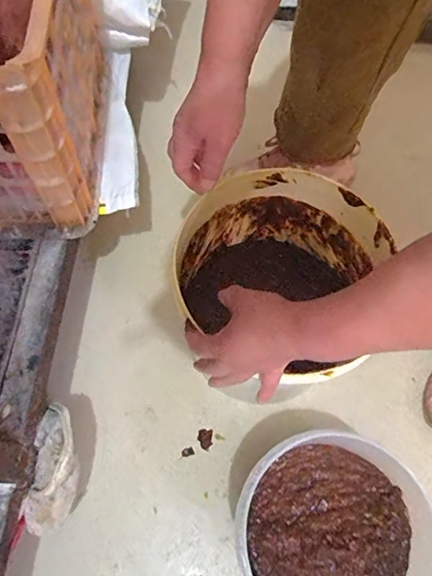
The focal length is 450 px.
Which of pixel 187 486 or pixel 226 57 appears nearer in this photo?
pixel 226 57

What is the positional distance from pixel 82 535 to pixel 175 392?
0.747ft

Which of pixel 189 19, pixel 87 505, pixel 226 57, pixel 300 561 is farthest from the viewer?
pixel 189 19

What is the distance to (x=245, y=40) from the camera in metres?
0.370

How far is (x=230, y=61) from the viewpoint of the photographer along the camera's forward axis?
1.247ft

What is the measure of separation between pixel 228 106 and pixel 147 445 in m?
0.486

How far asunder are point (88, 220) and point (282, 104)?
36.0 centimetres

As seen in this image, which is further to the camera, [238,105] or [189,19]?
[189,19]

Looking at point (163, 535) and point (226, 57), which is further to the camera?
point (163, 535)

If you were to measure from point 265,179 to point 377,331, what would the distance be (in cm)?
30.5

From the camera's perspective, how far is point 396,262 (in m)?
0.306

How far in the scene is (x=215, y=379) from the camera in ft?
1.569

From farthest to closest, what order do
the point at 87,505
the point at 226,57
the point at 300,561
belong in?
the point at 87,505 > the point at 300,561 > the point at 226,57

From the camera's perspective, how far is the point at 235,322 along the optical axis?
1.318 ft

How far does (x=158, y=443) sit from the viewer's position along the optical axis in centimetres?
66.5

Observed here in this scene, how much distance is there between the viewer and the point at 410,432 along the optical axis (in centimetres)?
67.9

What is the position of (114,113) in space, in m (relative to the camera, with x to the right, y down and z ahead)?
(-0.153, -0.262, 0.680)

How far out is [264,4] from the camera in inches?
13.92

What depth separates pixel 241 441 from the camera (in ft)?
2.193

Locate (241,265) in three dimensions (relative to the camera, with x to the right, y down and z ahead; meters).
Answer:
(0.039, -0.035, 0.699)

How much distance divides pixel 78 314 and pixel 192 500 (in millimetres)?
334

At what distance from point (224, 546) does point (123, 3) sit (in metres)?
0.769

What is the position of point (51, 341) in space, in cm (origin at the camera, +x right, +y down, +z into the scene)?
(-20.5, 6.7, 56.3)
